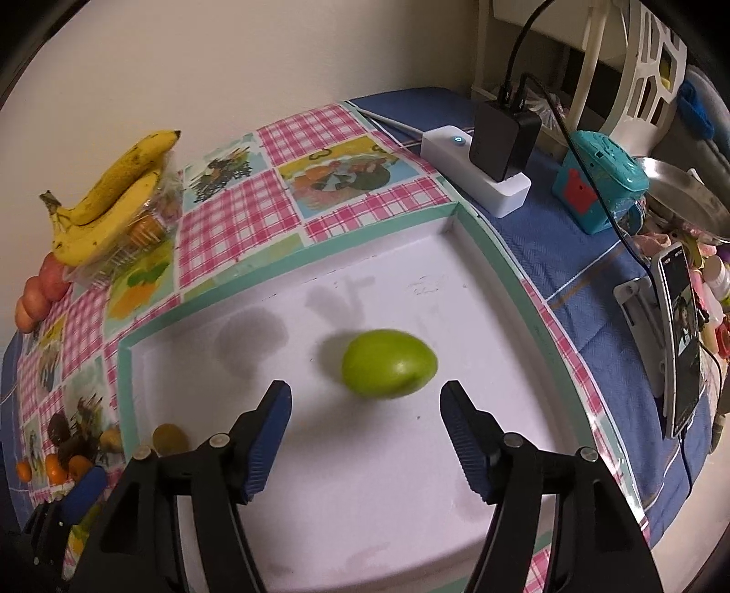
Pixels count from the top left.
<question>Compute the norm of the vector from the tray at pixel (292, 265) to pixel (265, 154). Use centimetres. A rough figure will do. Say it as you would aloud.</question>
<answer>twenty-one centimetres</answer>
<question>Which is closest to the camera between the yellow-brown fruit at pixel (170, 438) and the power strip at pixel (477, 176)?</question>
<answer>the yellow-brown fruit</answer>
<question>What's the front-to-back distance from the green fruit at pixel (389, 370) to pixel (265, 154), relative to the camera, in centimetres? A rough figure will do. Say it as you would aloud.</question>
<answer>fifteen centimetres</answer>
